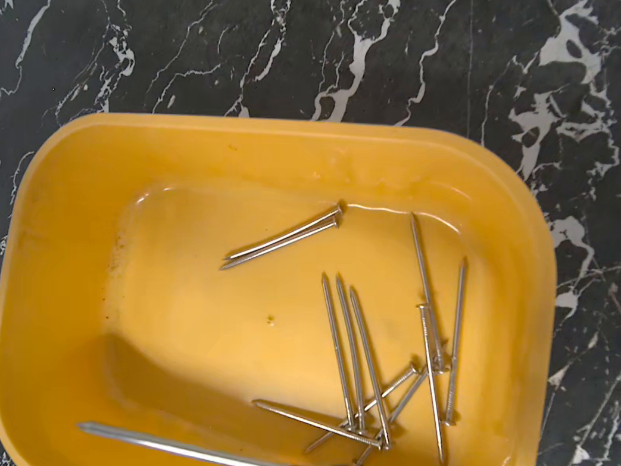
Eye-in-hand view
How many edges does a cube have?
Twelve edges
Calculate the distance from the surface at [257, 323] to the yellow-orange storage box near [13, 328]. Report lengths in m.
0.127m
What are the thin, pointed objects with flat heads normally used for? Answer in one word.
Fastening
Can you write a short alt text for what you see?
Loose metal nails lie scattered in a yellow-orange tub on a dark, white-veined surface.
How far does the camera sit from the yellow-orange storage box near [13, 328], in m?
0.213m
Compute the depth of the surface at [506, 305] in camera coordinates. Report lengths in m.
0.182m
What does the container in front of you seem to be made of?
It seems to be made of plastic.
